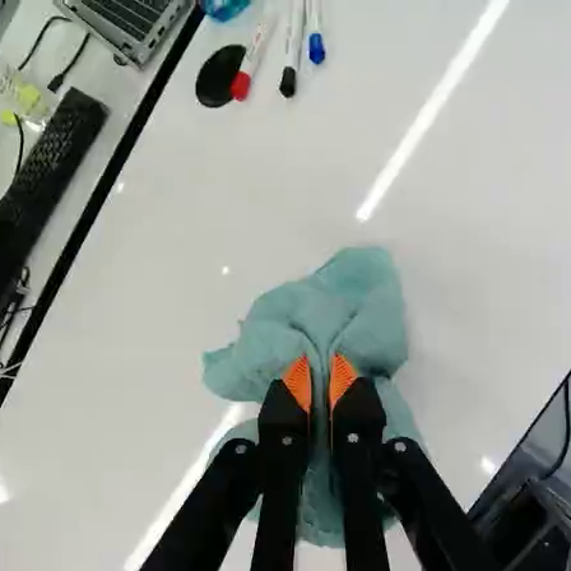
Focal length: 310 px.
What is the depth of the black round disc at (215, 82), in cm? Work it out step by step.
True size ≈ 8.9 cm
Endpoints: (208, 107), (227, 45)
Size in pixels = √((227 - 208)² + (107 - 45)²) = 65 px
Depth = focal length × true size / size in pixels = 310 × 8.9 / 65 = 42.4 cm
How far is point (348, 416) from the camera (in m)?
0.14
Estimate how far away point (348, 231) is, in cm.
31.3
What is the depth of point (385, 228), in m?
0.30
